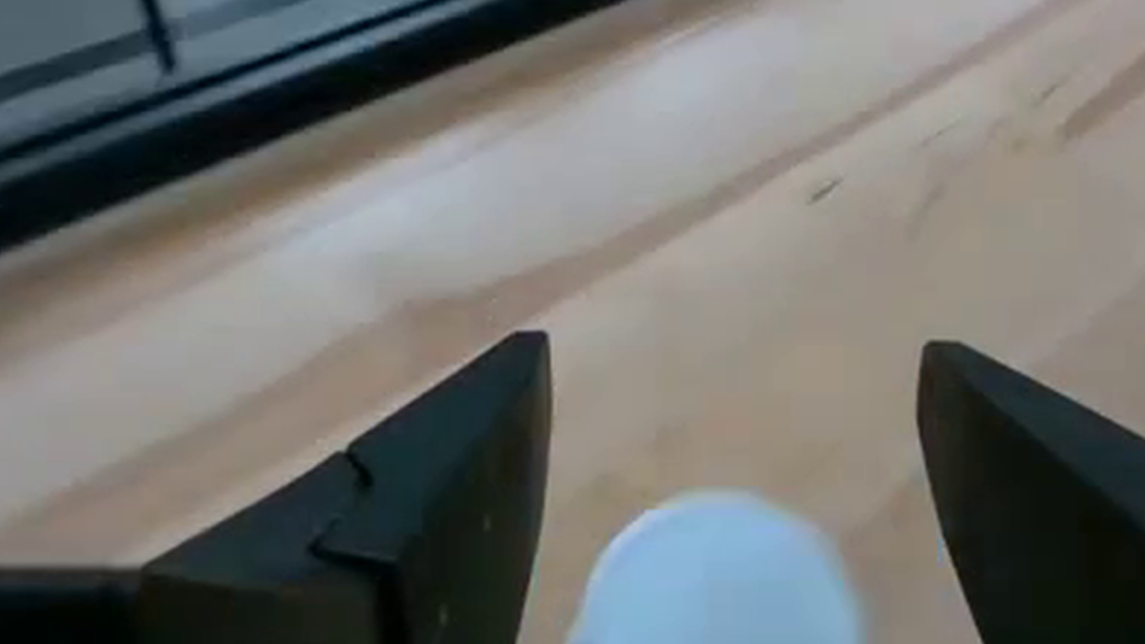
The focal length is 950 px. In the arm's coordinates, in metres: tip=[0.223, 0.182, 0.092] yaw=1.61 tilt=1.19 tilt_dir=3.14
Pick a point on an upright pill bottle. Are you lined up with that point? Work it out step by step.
Upright pill bottle: pixel (715, 613)
Going straight down, the gripper lands at: (716, 536)
Offset right in the picture ≈ 0.000 m
Offset up in the picture ≈ -0.011 m
Picture right, in the arm's axes = (cos(yaw), sin(yaw)) = (cos(1.61), sin(1.61)) = (-0.039, 0.999)
Picture up, in the arm's axes = (-sin(yaw), cos(yaw)) = (-0.999, -0.039)
Move = offset right × picture right + offset up × picture up = 0.000 × (-0.039, 0.999) + (-0.011) × (-0.999, -0.039) = (0.011, 0.000) m
Target = tip + move = (0.223, 0.182) + (0.011, 0.000) = (0.234, 0.182) m
Distance to move = √(0.011² + 0.000²) = 0.011 m
Lined up (within 0.02 m)? 0.011 < 0.02, so yes
